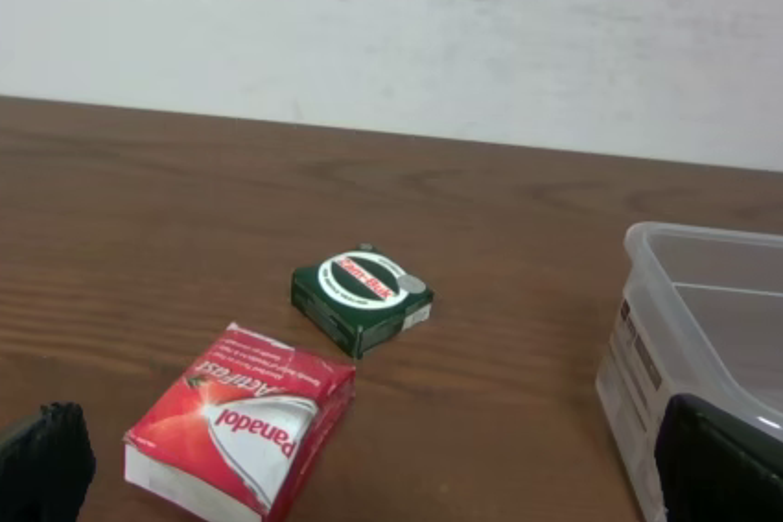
Along the line the hand is pointing, how far ahead of the fingertips does the red box at (227, 439) lie in cm?
Answer:
11.0 centimetres in the pointing direction.
Calculate the tool-frame translation, excluding approach, that aligns the gripper with the red box at (227, 439). Measure in cm.
Answer:
Just 5.4 centimetres to the left and 11.8 centimetres down.
the dark green Zam-Buk ointment box at (358, 296) less than 20 centimetres from the end effector fingertips
Yes or no?
Answer:
no
